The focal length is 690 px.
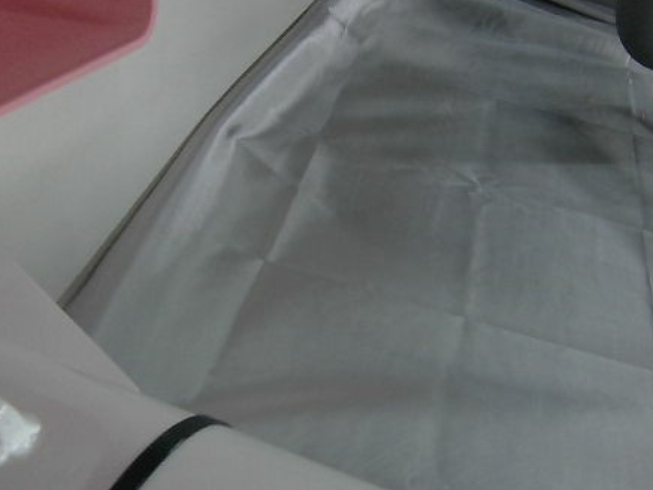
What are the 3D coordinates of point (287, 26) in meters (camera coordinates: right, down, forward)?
(-0.046, -0.261, 0.837)

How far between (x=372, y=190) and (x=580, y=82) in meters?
0.460

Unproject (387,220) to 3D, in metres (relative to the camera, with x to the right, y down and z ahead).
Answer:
(0.060, -0.024, 0.681)

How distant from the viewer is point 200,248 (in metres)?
0.601

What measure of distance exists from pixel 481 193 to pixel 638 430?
11.72 inches

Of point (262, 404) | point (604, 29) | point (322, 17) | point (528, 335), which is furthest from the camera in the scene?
point (604, 29)

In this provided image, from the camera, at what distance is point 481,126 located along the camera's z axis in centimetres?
84.8

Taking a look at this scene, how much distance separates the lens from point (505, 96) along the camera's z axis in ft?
3.001

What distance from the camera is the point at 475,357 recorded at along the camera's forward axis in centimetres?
57.2

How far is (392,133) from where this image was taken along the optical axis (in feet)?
2.599

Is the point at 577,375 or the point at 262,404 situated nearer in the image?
the point at 262,404

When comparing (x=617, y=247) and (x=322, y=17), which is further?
(x=322, y=17)

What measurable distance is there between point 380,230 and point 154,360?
0.257 m

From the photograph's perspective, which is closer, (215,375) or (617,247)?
(215,375)

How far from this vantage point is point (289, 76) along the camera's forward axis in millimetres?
797

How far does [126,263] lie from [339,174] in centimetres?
25.0

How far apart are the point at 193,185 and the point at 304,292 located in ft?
0.485

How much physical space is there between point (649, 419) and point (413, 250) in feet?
0.820

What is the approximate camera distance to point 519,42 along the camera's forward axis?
1046 millimetres

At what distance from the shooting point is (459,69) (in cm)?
94.2

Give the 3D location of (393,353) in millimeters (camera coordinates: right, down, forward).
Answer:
(55, 89, 561)

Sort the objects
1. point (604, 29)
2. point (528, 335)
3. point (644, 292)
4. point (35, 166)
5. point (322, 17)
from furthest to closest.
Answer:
1. point (604, 29)
2. point (322, 17)
3. point (644, 292)
4. point (528, 335)
5. point (35, 166)

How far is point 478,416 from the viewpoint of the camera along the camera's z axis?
531mm
